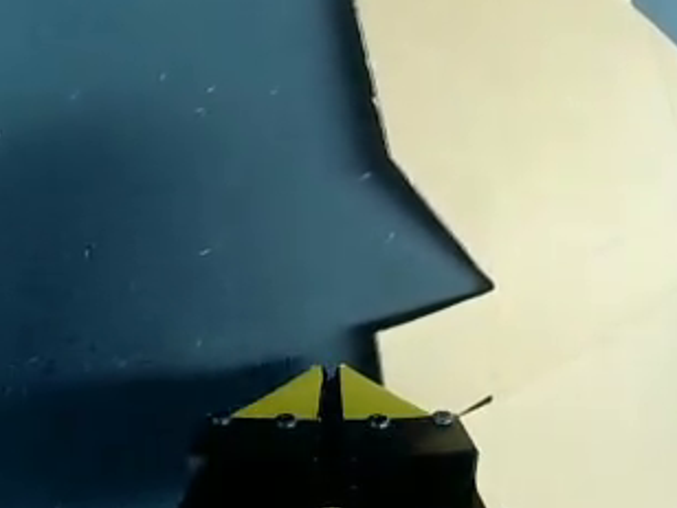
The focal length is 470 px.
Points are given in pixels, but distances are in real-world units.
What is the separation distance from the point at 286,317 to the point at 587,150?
0.150 metres

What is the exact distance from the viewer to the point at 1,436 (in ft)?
0.289

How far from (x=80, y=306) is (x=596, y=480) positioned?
8.45 inches

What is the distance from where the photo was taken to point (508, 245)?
15.4 cm

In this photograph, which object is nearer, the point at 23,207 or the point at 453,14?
the point at 23,207

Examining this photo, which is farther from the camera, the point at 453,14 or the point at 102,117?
the point at 453,14

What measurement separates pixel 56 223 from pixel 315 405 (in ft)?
0.248

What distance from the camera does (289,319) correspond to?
0.122m

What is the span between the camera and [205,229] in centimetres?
11.5

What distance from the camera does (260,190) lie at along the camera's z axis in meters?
0.121

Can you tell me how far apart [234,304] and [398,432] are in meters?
0.056

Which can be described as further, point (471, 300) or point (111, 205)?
point (471, 300)

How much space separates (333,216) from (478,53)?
89 millimetres

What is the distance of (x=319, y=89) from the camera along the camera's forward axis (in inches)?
5.14

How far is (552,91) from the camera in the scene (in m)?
0.174

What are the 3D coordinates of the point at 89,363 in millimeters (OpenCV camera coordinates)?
(-61, 28, 100)

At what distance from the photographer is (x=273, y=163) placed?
0.123 meters

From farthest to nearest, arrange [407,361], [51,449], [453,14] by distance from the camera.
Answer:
[453,14], [407,361], [51,449]

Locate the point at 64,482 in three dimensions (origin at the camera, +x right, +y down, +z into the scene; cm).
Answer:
(-6.9, 6.1, 9.4)

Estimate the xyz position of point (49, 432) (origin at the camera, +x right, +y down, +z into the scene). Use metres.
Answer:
(-0.071, 0.047, 0.094)

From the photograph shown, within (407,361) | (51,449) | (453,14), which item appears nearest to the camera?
(51,449)

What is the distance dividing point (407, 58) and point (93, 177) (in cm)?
10.5

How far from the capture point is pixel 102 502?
0.097 metres
